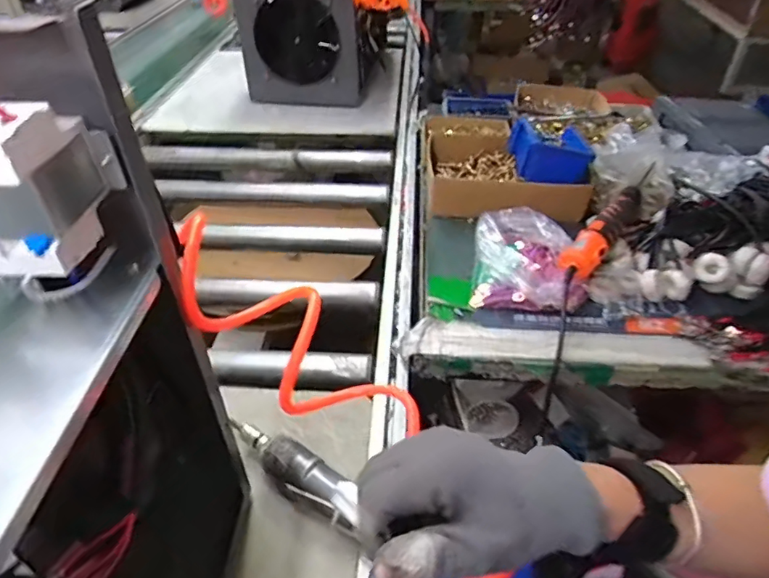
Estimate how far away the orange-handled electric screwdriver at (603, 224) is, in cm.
76.7
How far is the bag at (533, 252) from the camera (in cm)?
74.2
